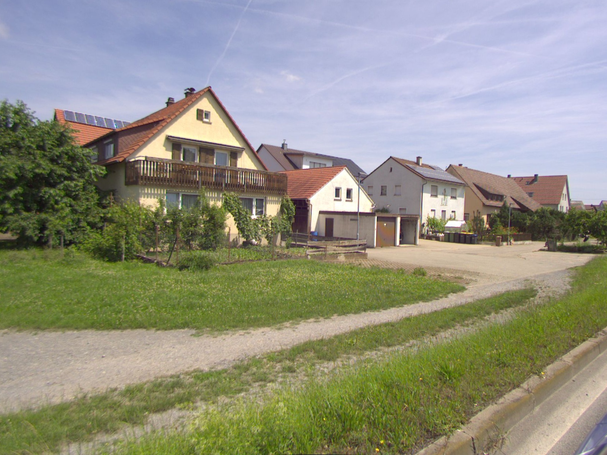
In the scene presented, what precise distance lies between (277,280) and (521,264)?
13205 millimetres

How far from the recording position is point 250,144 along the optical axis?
81.4ft

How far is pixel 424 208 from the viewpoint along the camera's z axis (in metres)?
42.5

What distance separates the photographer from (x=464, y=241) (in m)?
37.5

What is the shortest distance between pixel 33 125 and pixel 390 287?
19.4 m

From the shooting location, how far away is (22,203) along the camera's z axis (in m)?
18.1

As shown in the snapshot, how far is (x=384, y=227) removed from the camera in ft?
92.6

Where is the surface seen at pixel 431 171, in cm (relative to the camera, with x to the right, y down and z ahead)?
(1563, -651, 4516)

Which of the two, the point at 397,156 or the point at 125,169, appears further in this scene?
the point at 397,156

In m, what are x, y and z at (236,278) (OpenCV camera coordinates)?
(-1.85, 1.37, 10.55)

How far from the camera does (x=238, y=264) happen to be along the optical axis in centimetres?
1375

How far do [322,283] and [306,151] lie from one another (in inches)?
1741

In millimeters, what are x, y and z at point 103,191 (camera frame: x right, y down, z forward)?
(-10628, -1863, 20510)

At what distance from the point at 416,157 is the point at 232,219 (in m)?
32.5

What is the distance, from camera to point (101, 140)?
78.7 feet

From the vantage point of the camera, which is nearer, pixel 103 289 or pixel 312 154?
pixel 103 289

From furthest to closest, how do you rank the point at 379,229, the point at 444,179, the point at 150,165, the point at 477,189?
the point at 477,189, the point at 444,179, the point at 379,229, the point at 150,165

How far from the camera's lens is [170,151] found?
21608 mm

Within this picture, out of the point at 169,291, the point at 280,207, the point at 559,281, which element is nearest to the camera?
the point at 169,291

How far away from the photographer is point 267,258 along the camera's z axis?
49.7 ft

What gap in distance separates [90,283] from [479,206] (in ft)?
175

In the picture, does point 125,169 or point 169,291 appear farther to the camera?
point 125,169

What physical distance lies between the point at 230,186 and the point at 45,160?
346 inches
